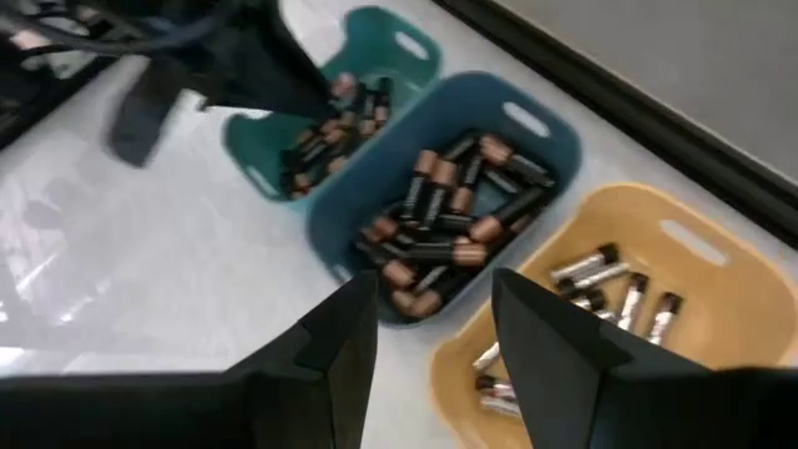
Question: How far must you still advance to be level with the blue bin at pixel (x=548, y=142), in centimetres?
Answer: Roughly 15.0 cm

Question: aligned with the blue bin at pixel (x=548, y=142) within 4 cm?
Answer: No

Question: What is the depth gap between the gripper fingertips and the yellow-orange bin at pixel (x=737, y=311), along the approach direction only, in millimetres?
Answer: Roughly 69 mm

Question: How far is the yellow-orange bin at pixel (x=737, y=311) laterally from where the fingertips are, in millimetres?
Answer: Right: 152 mm

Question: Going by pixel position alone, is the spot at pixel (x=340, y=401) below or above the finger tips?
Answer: Below

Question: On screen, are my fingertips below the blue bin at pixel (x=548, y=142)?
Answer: Yes

